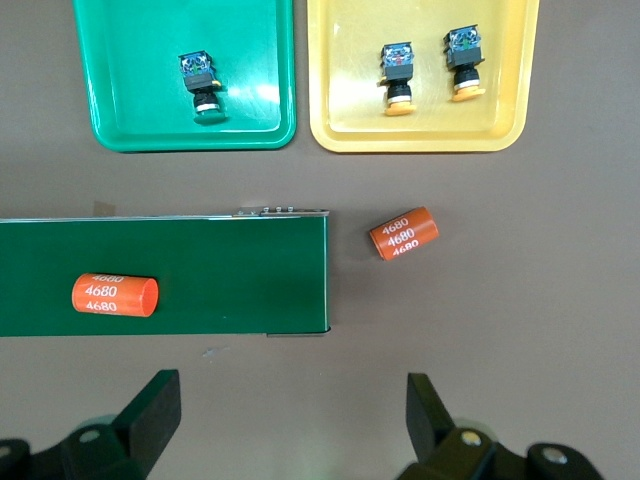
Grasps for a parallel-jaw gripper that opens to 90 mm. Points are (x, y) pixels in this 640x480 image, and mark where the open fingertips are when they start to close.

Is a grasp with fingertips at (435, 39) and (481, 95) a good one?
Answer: Yes

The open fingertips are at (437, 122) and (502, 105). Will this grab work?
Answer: No

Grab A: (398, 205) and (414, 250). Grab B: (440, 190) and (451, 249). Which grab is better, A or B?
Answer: A

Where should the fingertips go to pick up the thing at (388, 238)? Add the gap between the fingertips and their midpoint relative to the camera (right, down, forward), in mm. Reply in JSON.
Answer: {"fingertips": [[374, 212], [423, 249]], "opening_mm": 86, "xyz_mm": [104, -14, 524]}

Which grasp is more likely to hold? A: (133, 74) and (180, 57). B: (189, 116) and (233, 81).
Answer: B

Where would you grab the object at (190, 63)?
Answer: [[184, 93], [231, 84]]

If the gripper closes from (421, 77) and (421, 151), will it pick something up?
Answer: No

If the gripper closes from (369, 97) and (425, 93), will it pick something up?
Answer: Yes

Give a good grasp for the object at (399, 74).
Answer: [[372, 84], [417, 79]]

